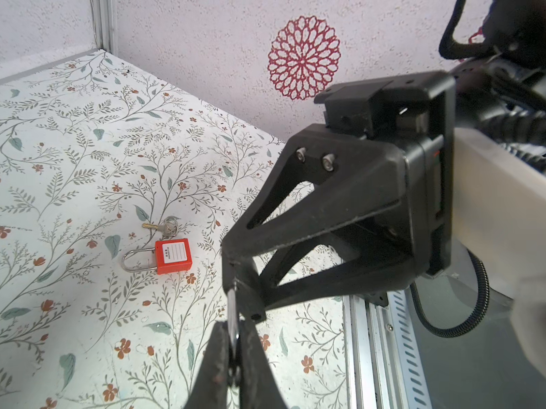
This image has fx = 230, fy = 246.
Pixel (283, 194) is how far from the red padlock seen at (174, 256)? Answer: 221 millimetres
Need depth of the red padlock seen at (174, 256) from the camera. Answer: 291 millimetres
How do pixel (12, 83) and pixel (107, 240) compare, which is closer to the camera? Answer: Pixel (107, 240)
What depth would a depth sensor at the camera report for pixel (196, 113)? Answer: 547 millimetres
Which is nearer to the camera, would you say: pixel (418, 58) or pixel (21, 353)? Answer: Pixel (21, 353)
Checking: how far is pixel (283, 194) from my camera right now? Answer: 133 millimetres
